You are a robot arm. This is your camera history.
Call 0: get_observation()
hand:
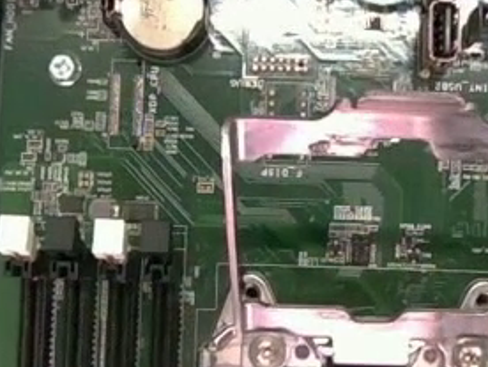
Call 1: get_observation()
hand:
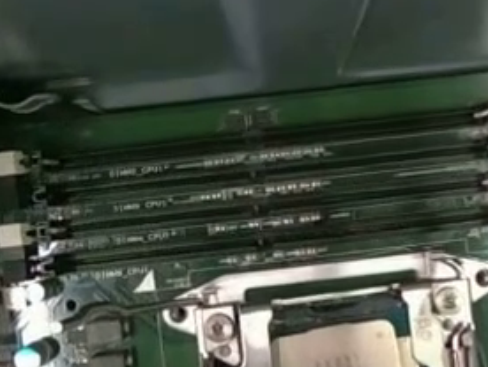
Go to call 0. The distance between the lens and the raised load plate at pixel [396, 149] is 168 millimeters.
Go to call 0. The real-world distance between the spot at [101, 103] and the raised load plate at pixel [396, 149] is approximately 73 millimeters.
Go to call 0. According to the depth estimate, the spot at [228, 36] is 173 millimeters from the camera.
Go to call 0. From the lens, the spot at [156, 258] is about 156 millimeters away.
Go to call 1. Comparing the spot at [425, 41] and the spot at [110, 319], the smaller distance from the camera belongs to the spot at [425, 41].
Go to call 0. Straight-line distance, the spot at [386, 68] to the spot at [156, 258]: 71 millimeters.
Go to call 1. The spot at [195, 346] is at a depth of 216 millimeters.
